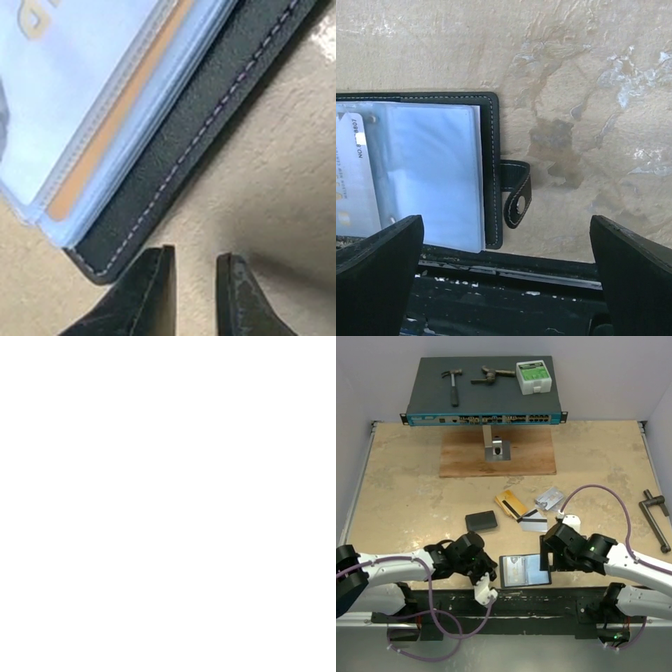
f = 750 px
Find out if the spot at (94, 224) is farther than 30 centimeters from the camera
No.
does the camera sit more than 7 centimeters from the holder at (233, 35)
Yes.
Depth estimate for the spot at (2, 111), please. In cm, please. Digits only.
16.8
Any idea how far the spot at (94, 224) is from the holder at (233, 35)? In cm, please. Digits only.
5.9
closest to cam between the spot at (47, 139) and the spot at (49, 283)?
spot at (47, 139)
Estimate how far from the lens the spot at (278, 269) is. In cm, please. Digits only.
15.0
